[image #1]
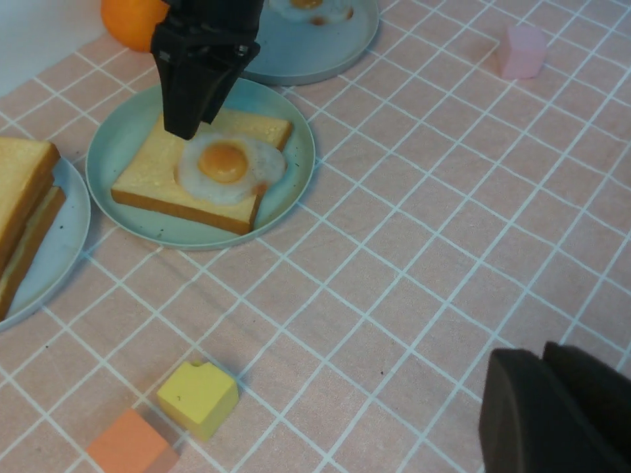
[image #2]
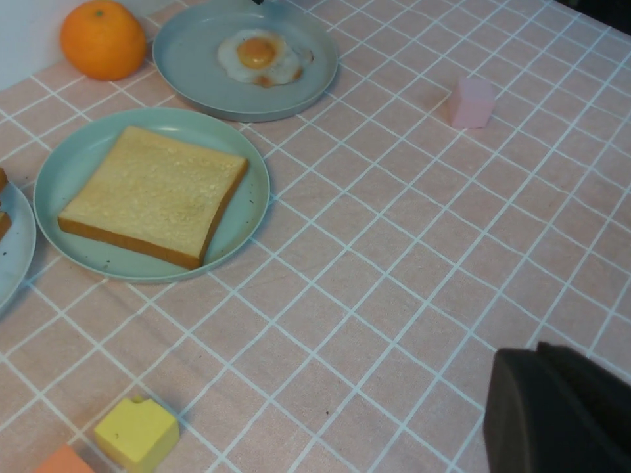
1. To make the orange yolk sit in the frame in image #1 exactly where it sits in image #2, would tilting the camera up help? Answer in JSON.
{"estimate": "no"}
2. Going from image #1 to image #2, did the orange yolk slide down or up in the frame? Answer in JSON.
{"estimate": "up"}
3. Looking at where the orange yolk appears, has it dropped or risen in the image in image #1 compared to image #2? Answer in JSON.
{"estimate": "dropped"}
